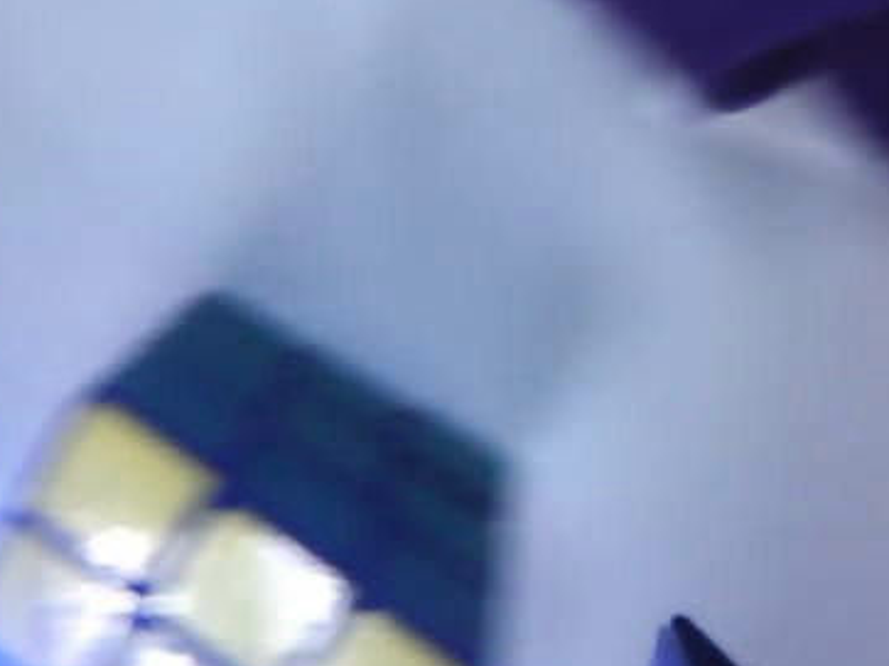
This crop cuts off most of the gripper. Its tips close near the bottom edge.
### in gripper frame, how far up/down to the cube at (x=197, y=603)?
0.030 metres down

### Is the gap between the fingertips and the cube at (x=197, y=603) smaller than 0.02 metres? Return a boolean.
false

